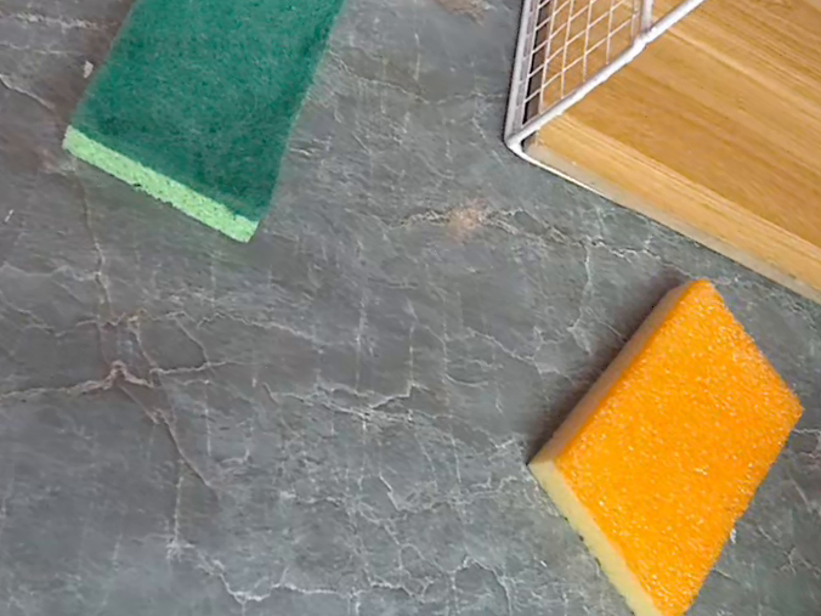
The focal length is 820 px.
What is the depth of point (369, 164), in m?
0.325
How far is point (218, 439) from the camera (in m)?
0.266
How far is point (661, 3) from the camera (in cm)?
40.9
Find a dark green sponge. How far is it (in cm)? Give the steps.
Location: (214, 57)
Edges: (131, 10), (304, 102)
Span in pixels = sqrt((304 - 131)^2 + (102 - 10)^2) = 196 px
Actual span ≈ 6.7 cm
Distance from the camera = focal length * actual span / span in pixels = 820 * 6.7 / 196 = 28.0 cm
